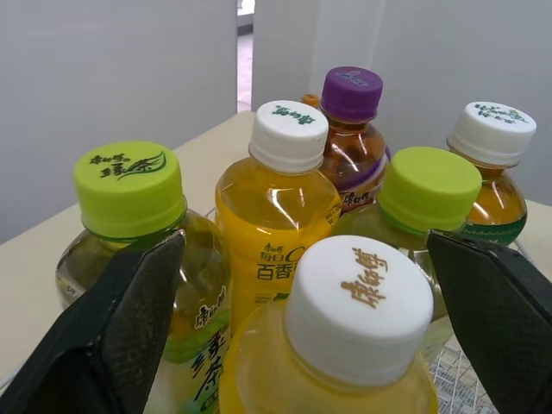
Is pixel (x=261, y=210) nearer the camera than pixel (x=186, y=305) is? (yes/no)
no
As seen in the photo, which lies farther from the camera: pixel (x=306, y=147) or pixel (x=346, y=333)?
pixel (x=306, y=147)
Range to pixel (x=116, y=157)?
roughly 10.6 cm
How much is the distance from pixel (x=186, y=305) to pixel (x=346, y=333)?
roughly 7.1 cm
